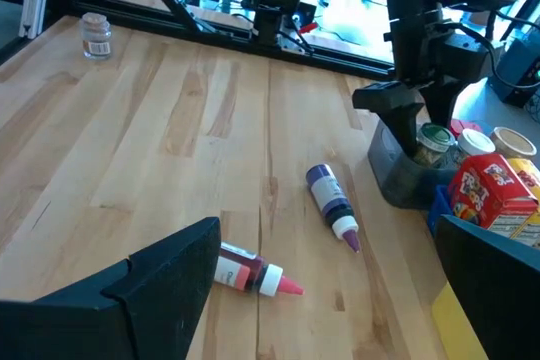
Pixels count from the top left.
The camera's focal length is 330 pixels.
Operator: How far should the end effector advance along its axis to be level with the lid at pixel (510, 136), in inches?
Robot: 12.9 in more.
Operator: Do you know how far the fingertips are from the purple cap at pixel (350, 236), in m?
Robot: That's about 0.262 m.
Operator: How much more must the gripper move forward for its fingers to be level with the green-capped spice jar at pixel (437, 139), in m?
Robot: Looks like 0.289 m.
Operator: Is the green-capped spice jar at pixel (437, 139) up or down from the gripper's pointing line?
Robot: In the end effector's frame, pointing straight at the green-capped spice jar at pixel (437, 139) requires the gripper to move down.
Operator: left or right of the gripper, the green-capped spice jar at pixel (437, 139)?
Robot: It's right for the green-capped spice jar at pixel (437, 139).
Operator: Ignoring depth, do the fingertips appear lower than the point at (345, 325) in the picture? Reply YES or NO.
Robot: NO.
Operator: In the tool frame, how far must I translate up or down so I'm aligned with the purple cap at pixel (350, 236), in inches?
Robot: For the arm to point straight at the purple cap at pixel (350, 236), its up/down shift in the tool frame is 5.2 in down.
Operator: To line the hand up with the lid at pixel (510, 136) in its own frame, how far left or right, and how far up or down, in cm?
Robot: Aligning the claw with the lid at pixel (510, 136) in the end effector's frame takes 26.3 cm to the right and 4.2 cm down.
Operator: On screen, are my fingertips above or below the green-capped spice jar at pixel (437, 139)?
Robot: In the photo, the fingertips are below the green-capped spice jar at pixel (437, 139).
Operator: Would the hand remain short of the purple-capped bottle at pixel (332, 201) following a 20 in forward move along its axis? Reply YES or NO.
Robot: NO
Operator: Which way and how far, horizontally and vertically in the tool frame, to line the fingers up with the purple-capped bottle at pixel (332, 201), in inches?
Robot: The sideways and vertical offset from the gripper's axis to the purple-capped bottle at pixel (332, 201) is 0.9 in to the right and 4.0 in down.
